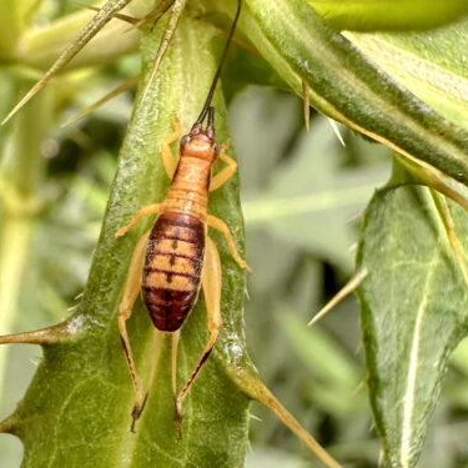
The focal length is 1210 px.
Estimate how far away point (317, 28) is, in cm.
5.1
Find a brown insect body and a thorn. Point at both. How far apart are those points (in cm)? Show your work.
Brown insect body: at (180, 235), depth ≈ 6.1 cm
Thorn: at (452, 236), depth ≈ 5.7 cm
Gap in the image plane ≈ 1.3 cm
Depth gap = 6.1 − 5.7 = 0.4 cm
Straight-line distance = √(gap in the image plane² + depth gap²) = √(1.3² + 0.4²) = 1.4 cm
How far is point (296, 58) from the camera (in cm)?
5.0
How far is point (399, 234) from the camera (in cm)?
6.0
